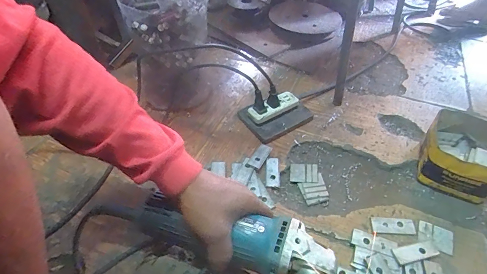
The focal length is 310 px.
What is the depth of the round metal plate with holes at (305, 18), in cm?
94.5
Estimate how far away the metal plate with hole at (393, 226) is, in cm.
48.2
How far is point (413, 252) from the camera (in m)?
0.44
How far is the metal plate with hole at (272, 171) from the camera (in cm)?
55.7
